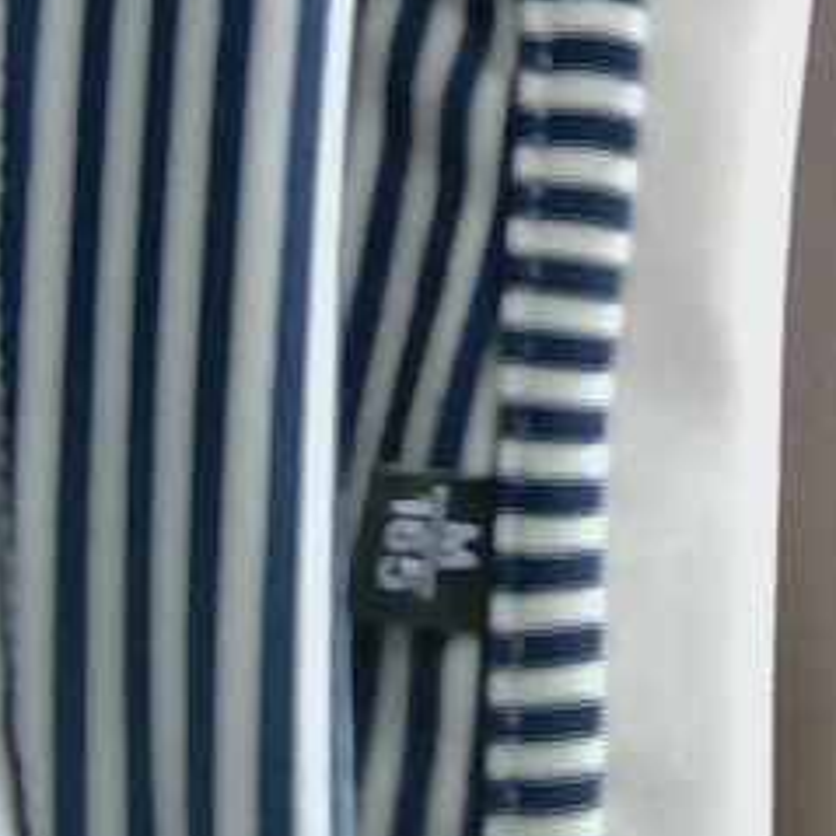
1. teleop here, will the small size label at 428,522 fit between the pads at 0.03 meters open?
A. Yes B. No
A.
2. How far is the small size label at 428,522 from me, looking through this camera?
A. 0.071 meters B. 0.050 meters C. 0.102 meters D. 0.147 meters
D.
